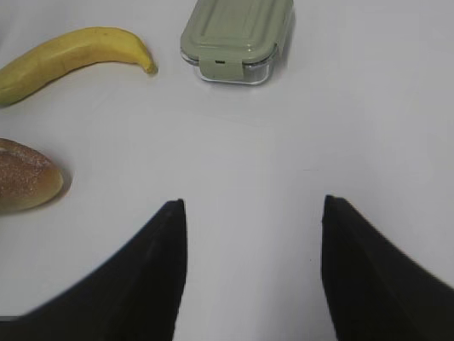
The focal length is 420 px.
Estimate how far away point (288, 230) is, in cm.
36.3
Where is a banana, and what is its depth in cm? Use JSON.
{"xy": [74, 49], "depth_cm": 48.4}
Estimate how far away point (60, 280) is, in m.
0.358
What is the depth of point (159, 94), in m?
0.474
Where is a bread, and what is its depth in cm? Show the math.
Location: (21, 179)
Endpoints: (23, 146), (23, 209)
Size in the image = 209 - 146 = 63 px
Actual size ≈ 5.7 cm
Depth = focal length * actual size / size in the image = 420 * 5.7 / 63 = 38.0 cm
